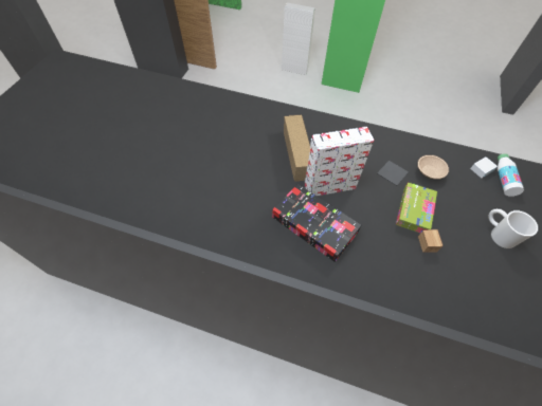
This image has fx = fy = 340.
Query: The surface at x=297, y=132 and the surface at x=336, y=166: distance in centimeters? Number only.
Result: 20.9
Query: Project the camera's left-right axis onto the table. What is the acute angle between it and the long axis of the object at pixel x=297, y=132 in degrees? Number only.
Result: 82
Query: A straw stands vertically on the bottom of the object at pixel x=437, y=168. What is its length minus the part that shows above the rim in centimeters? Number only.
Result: 2.4
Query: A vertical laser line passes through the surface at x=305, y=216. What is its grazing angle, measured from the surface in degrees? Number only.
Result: 90
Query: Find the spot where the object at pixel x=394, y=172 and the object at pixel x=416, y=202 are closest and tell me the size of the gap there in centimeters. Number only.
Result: 2.2
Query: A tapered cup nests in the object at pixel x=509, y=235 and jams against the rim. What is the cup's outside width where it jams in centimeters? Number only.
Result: 6.8
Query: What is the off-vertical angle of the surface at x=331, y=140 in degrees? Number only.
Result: 90
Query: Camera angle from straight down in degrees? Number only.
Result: 33
